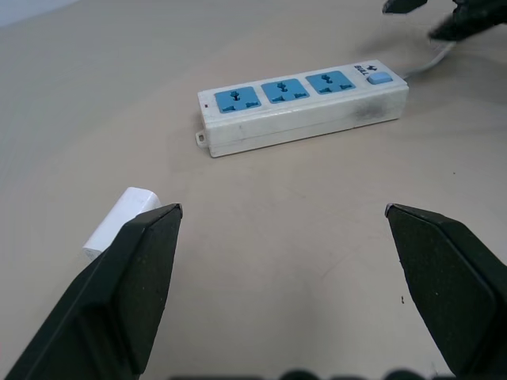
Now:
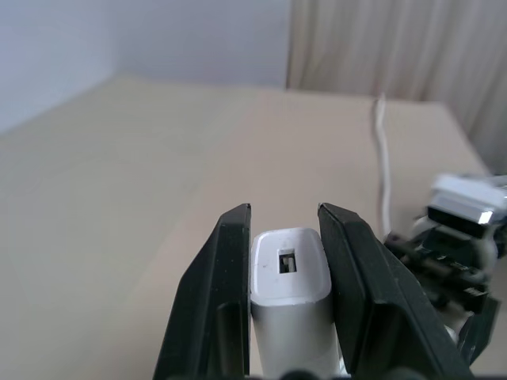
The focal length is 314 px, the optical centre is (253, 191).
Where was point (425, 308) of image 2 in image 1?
on the gripper
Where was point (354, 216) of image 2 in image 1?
on the gripper
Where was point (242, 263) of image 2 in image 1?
on the gripper
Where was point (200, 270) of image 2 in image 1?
on the gripper
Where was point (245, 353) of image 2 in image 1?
on the gripper
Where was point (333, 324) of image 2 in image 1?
on the gripper
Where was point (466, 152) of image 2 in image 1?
out of view
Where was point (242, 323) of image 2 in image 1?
on the gripper
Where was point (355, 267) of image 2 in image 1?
on the gripper
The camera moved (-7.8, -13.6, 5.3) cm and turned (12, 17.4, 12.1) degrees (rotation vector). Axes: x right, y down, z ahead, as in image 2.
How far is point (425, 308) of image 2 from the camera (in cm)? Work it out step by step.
In image 1: it moves with the camera, so can't triangulate
Depth by eye ≈ 6.1 cm
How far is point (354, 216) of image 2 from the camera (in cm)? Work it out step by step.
In image 1: it moves with the camera, so can't triangulate
Depth by eye ≈ 8.6 cm
